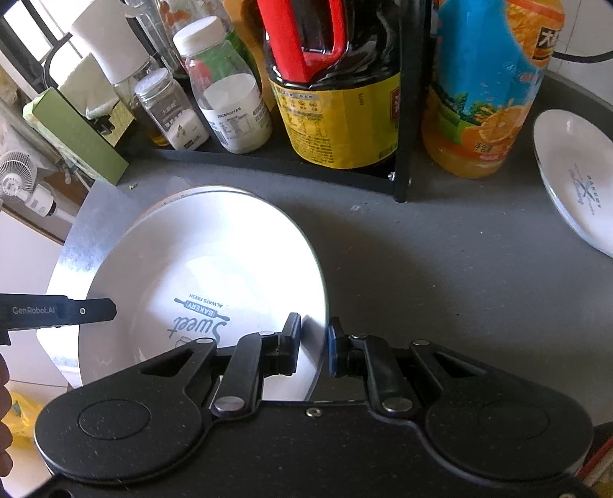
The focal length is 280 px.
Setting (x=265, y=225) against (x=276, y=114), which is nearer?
(x=265, y=225)

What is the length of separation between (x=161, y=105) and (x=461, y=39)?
0.839 ft

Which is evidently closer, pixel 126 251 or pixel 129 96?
pixel 126 251

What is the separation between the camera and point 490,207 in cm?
20.9

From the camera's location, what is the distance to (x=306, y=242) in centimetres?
14.9

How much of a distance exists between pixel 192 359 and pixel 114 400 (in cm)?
2.9

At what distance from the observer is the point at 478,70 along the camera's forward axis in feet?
0.40

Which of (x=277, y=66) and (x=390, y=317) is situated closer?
(x=277, y=66)

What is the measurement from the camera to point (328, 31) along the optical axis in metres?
0.13

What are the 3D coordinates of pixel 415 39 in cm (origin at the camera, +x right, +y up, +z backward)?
(4.5, 9.5, -9.5)

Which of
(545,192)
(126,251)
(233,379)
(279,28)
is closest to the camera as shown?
(233,379)

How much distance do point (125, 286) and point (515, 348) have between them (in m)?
0.30

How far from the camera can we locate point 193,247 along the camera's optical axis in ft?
0.63

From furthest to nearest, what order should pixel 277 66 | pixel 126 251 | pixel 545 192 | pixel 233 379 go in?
pixel 545 192 → pixel 126 251 → pixel 277 66 → pixel 233 379

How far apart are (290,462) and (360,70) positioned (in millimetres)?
175

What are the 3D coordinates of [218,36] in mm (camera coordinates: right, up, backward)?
(-71, 160, -158)

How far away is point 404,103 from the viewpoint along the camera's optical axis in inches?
5.26

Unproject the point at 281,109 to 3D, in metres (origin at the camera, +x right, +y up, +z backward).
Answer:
(-0.024, 0.103, -0.186)

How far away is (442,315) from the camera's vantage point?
18.9 centimetres

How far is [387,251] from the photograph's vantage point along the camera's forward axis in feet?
0.70

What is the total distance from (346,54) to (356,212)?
12.6cm

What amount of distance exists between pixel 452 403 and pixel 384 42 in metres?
0.17

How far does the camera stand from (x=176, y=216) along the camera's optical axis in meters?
0.18
